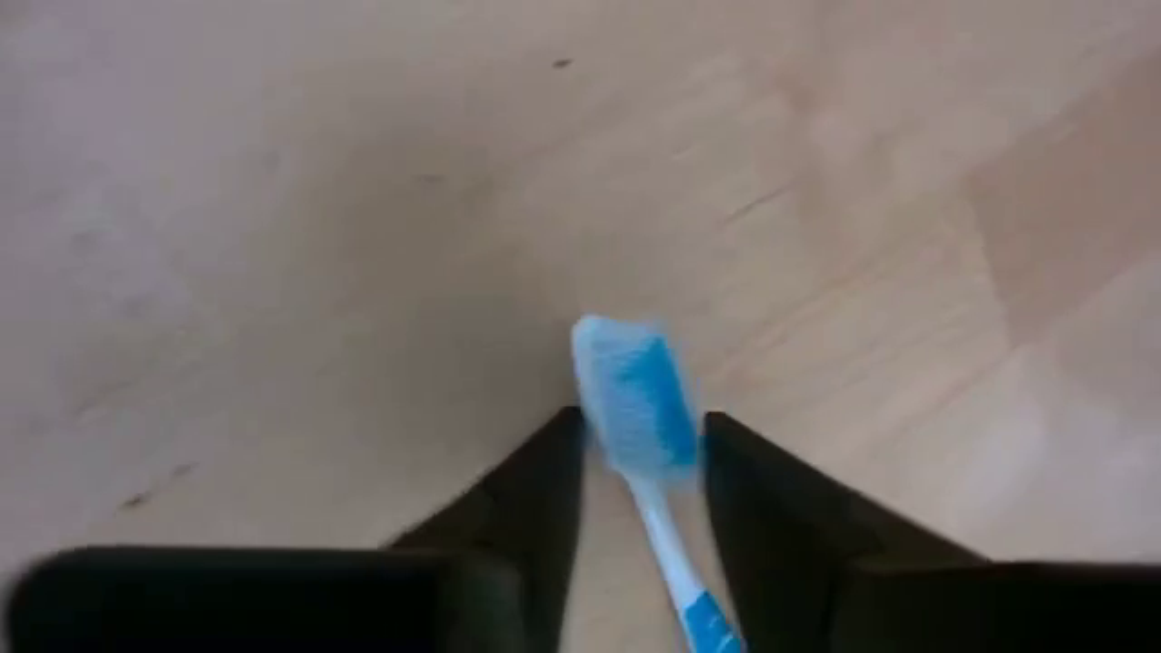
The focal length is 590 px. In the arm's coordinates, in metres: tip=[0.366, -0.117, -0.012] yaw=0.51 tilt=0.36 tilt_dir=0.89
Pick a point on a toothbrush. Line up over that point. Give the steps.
Toothbrush: at (635, 405)
Where the gripper would land: (640, 434)
Gap right in the image ≈ -0.004 m
Gap up in the image ≈ 0.009 m
Image right, in the arm's axes = (cos(yaw), sin(yaw)) = (cos(0.51), sin(0.51)) = (0.873, 0.488)
Image up, in the arm's axes = (-sin(yaw), cos(yaw)) = (-0.488, 0.873)
Move = gap right × image right + gap up × image up = -0.004 × (0.873, 0.488) + 0.009 × (-0.488, 0.873) = (-0.008, 0.006) m
Goal = tip + move = (0.366, -0.117) + (-0.008, 0.006) = (0.358, -0.111) m
Length of the move = √((-0.008)² + 0.006²) = 0.010 m
Lined up to begin with (within 0.02 m)? 0.010 < 0.02, so yes
